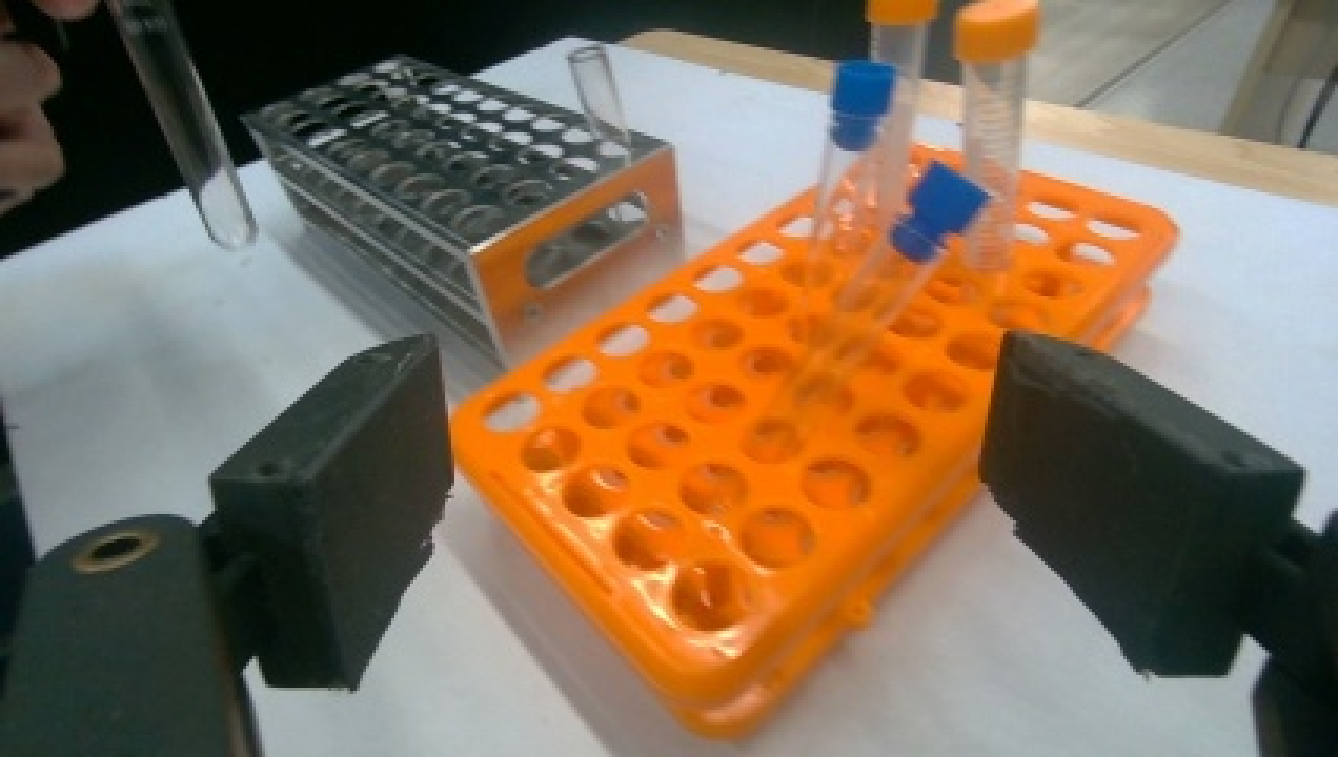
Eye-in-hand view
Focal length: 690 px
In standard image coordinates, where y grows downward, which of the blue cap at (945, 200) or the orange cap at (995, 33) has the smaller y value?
The orange cap.
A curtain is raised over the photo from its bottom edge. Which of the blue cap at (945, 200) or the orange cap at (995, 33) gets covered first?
The blue cap.
